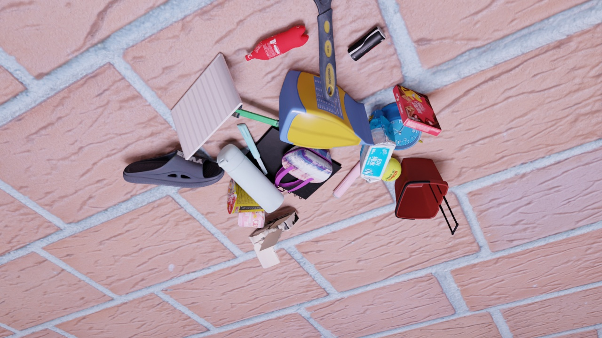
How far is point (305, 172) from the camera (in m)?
1.105
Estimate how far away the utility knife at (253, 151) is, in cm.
110.9
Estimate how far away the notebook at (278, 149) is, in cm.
117.2
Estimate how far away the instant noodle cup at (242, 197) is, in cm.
121.1
